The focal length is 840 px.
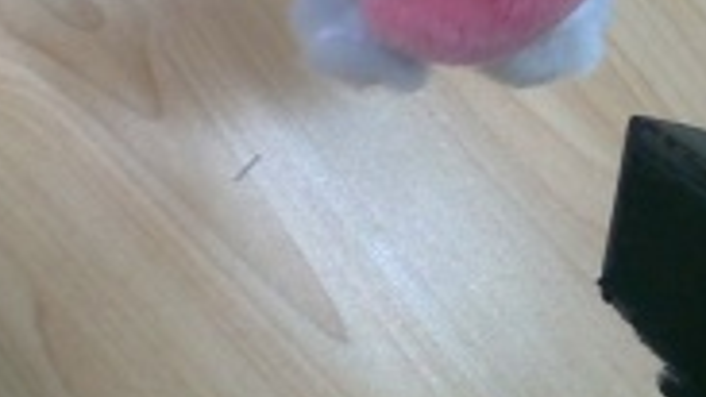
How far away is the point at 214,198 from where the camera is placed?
202 millimetres

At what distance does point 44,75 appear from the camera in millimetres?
187

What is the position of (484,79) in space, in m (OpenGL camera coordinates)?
(0.033, 0.031, -0.224)

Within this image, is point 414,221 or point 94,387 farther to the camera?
point 414,221

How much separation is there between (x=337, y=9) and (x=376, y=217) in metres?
0.098

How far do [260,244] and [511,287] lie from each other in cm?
6.7

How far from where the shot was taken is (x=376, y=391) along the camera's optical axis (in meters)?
0.218

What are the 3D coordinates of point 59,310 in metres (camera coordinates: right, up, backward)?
(-0.069, -0.027, -0.191)

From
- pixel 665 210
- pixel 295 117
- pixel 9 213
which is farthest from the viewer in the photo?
pixel 295 117

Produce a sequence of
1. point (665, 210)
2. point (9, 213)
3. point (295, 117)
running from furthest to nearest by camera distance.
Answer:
point (295, 117) > point (9, 213) > point (665, 210)

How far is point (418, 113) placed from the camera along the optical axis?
0.219 m

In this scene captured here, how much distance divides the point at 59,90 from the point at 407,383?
0.113m

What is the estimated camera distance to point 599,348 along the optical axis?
23.9cm

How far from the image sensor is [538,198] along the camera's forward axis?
0.758 ft

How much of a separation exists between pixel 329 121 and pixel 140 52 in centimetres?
5.0

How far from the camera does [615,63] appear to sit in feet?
0.778

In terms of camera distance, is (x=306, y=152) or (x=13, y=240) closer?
(x=13, y=240)

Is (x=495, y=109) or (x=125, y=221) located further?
(x=495, y=109)

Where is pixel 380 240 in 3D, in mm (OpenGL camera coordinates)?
(6, -10, -217)

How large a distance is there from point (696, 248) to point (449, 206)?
13.3 centimetres

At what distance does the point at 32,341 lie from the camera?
0.621 feet

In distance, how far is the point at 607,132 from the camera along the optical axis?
237mm

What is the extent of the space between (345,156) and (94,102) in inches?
2.50
